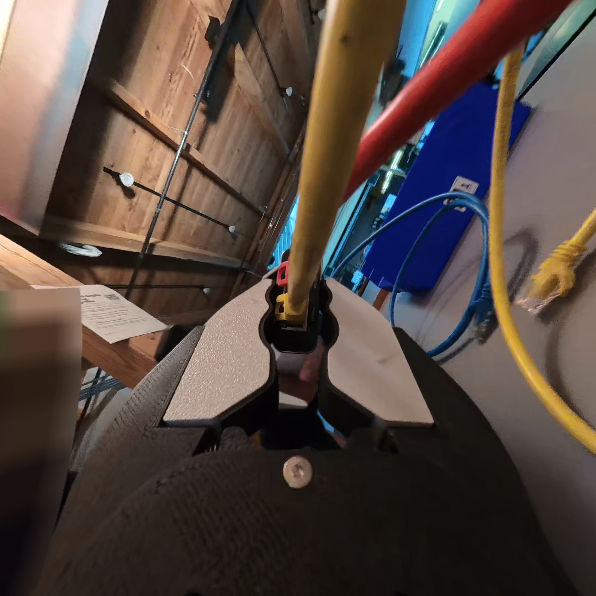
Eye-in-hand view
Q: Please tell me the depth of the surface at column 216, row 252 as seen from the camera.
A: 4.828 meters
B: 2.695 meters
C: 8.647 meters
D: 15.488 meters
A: A
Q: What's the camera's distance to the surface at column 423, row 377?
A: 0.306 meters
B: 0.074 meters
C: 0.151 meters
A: B
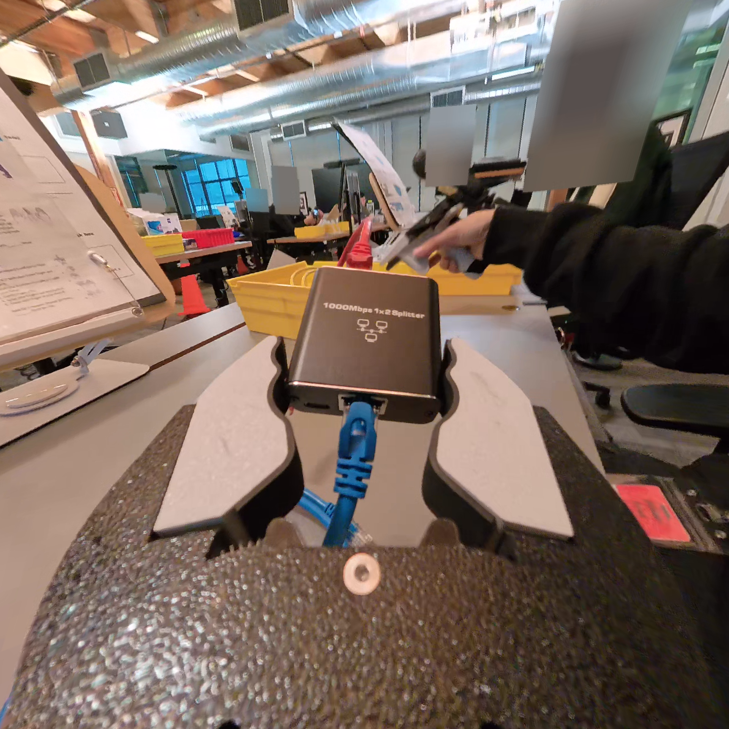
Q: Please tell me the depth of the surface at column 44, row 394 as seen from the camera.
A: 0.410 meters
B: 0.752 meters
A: A
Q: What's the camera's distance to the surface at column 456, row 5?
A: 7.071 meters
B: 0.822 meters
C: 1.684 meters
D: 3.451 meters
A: D
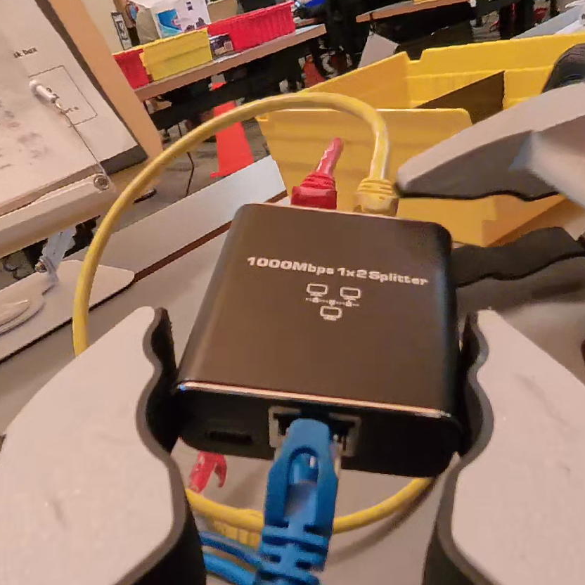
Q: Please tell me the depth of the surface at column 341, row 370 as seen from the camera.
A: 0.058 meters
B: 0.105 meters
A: B
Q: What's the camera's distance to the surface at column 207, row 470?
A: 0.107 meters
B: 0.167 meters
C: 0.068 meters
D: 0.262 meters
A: D
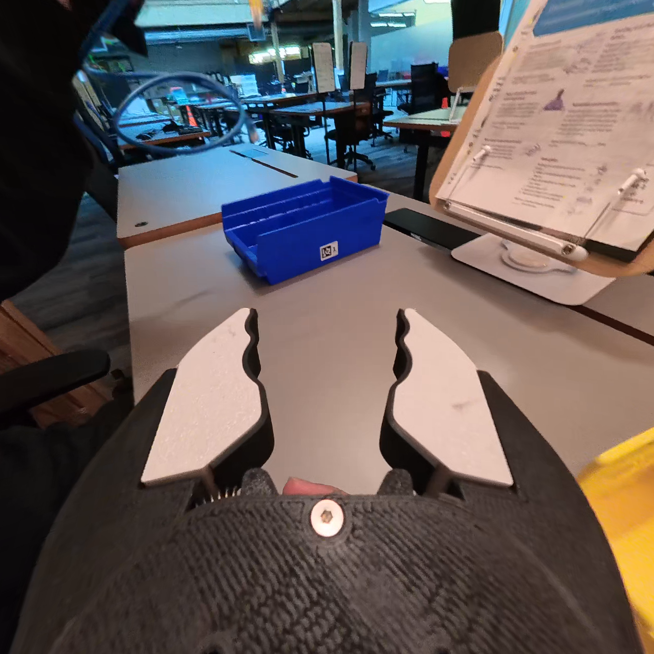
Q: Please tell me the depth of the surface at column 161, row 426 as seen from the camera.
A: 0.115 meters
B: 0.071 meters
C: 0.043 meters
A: B
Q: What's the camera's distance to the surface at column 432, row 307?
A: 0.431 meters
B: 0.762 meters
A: A
